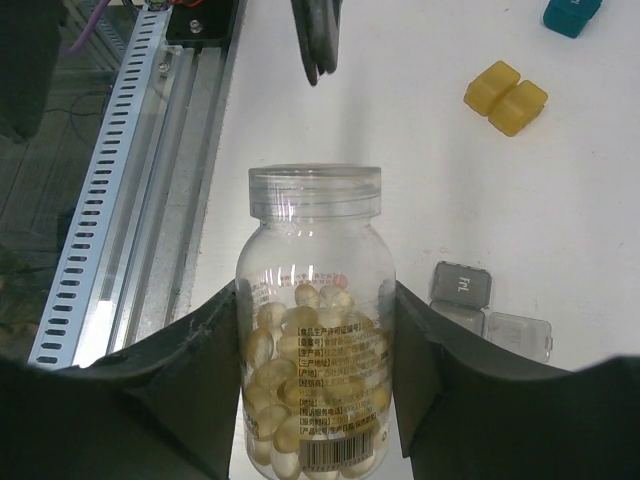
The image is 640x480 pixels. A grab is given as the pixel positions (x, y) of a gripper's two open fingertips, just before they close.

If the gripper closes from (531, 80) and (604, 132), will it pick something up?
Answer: No

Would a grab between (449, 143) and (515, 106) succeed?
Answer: No

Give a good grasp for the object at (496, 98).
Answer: [[464, 122], [529, 78]]

